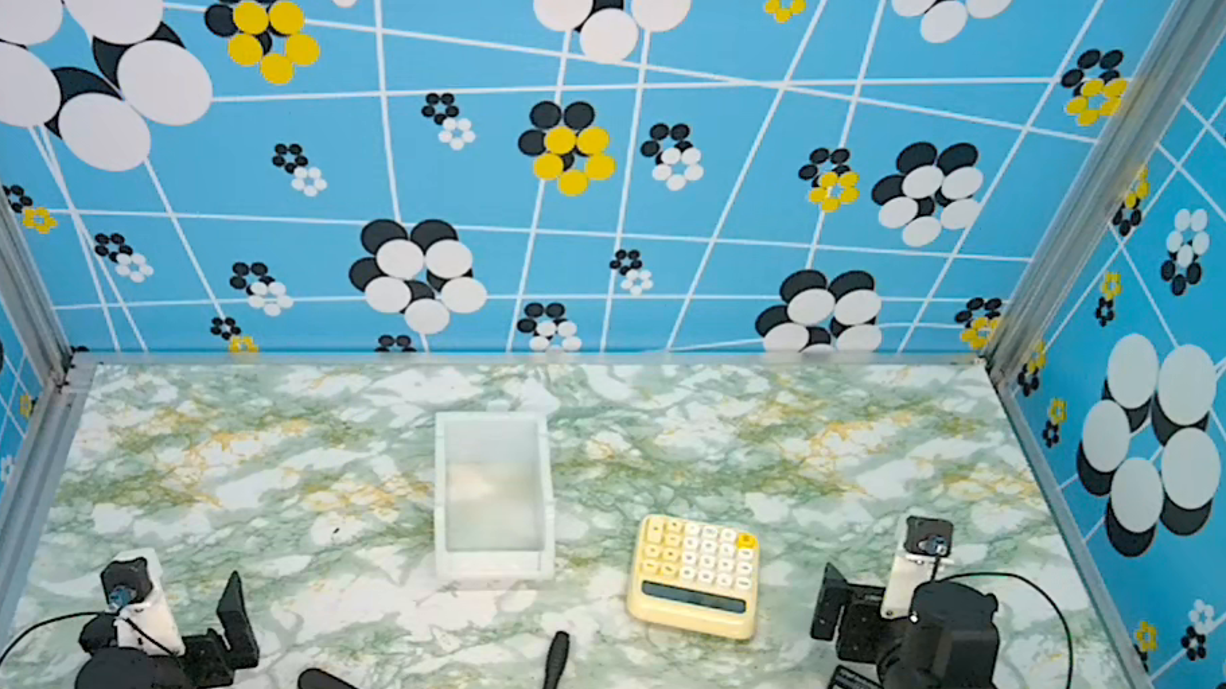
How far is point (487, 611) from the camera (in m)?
1.006
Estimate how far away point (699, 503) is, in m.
1.088
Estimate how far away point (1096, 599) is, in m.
1.064
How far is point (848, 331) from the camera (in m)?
1.242
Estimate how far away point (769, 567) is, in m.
1.033
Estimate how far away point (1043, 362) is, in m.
1.191
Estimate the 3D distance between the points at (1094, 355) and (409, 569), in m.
0.774
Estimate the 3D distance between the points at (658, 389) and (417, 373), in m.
0.294
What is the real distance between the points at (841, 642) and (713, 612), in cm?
14.2
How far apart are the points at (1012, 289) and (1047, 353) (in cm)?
8.6
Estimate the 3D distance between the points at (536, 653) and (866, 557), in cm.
36.9
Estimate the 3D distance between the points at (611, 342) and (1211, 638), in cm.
69.2
